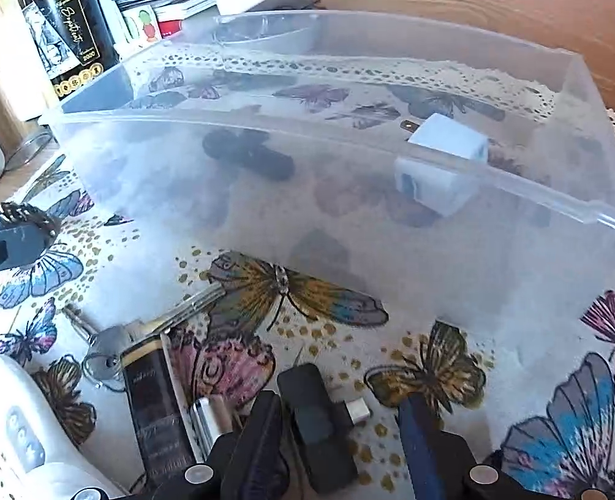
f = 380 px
how much further is pixel <240, 285> than pixel <444, 220> from the cam
Tell me briefly.
2.3 inches, approximately.
Could you estimate how far pixel <122, 499> is from the camera? Tell me briefly.
Estimated at 2.5 inches.
If I'm looking through this camera, how far away is pixel <133, 286>? Tell me briefly.
Close to 6.6 inches.
Distance, pixel <550, 287> to pixel <133, 286>? Tell me briefly.
Estimated: 6.7 inches.
Give me the depth of pixel <260, 419>. Tell me briefly.
Pixel <260, 419> sits about 3.6 inches away.
How much distance separates the camera from pixel <550, 287>? Tell me briefly.
Approximately 3.7 inches.
